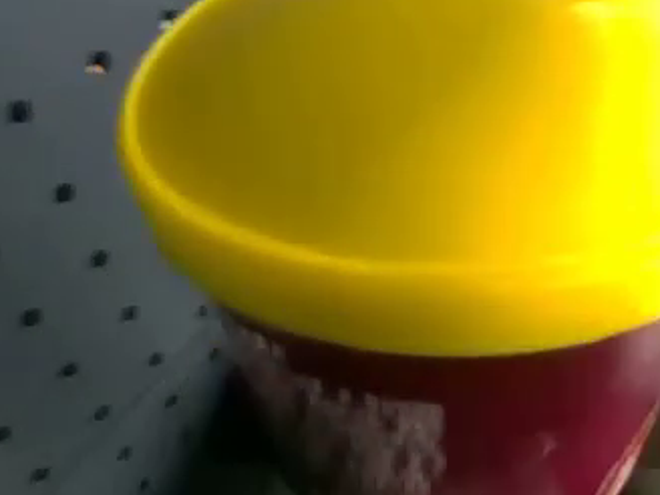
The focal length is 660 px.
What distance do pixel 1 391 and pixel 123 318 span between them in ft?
0.14

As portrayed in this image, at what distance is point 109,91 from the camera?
0.577 ft

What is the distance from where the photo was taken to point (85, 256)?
18.8cm

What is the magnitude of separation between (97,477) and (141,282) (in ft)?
0.23

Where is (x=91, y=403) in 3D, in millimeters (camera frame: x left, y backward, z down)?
(75, -210, 50)

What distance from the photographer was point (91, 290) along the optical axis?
0.19 meters

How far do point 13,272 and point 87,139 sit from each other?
0.04 meters

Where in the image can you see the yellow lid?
[463, 125]

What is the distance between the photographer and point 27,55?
0.16 meters

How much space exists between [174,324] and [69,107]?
0.282 ft

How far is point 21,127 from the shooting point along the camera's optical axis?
16.0 cm

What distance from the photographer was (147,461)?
241 mm

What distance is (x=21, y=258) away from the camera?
172 millimetres

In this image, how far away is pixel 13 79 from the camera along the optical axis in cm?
15.5

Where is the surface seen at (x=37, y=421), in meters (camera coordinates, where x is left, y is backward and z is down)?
(0.085, -0.195, 0.051)
